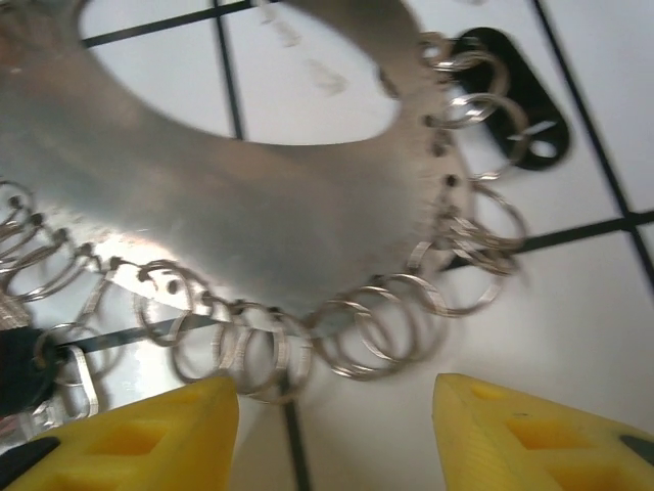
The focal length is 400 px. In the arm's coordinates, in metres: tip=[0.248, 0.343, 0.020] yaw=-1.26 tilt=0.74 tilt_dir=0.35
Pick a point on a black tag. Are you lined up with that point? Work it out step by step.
Black tag: pixel (511, 92)
Spot straight below the gripper: (337, 395)
Gap right in the picture: about 0.053 m
Gap up in the picture: about 0.084 m
Picture right, in the arm's axes = (cos(yaw), sin(yaw)) = (cos(-1.26), sin(-1.26)) = (0.306, -0.952)
Picture up, in the arm's axes = (-sin(yaw), cos(yaw)) = (0.952, 0.306)
Move = gap right * picture right + gap up * picture up = 0.053 * (0.306, -0.952) + 0.084 * (0.952, 0.306) = (0.096, -0.025) m
Goal = tip + move = (0.248, 0.343) + (0.096, -0.025) = (0.344, 0.318) m
Length of the move = sqrt(0.096^2 + (-0.025)^2) = 0.099 m
Lined up (within 0.02 m)? 0.099 >= 0.02, so no
